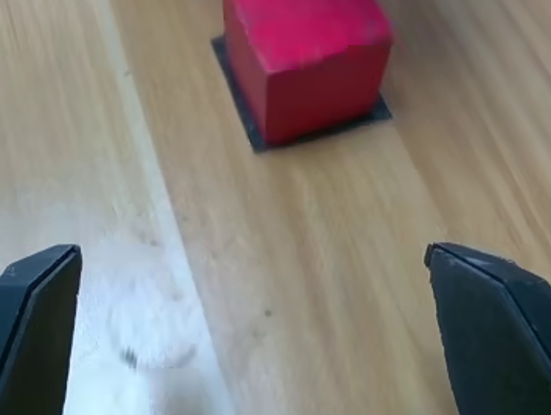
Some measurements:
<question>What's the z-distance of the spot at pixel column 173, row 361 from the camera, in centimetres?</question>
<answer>17.6</answer>
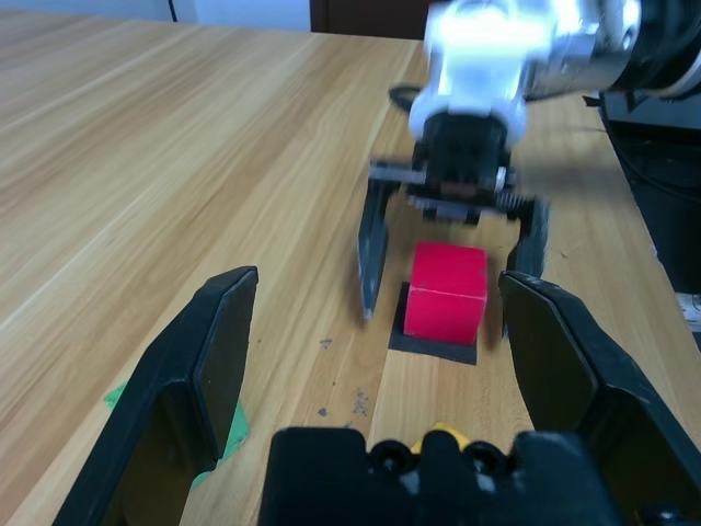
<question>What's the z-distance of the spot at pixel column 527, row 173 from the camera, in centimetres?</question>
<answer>37.9</answer>
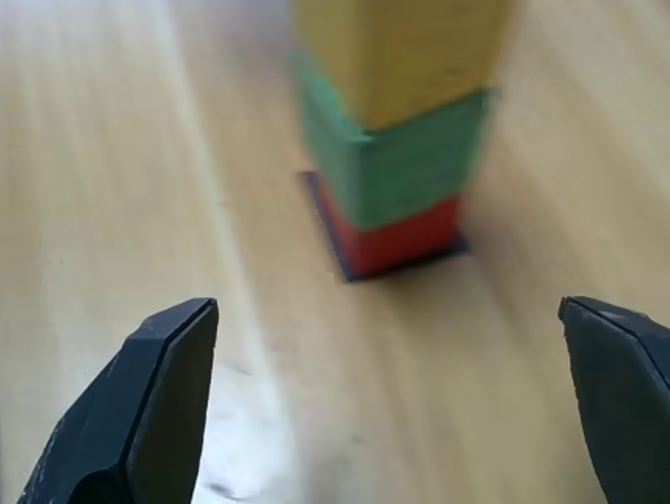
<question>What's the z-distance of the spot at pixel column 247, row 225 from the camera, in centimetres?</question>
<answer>22.4</answer>
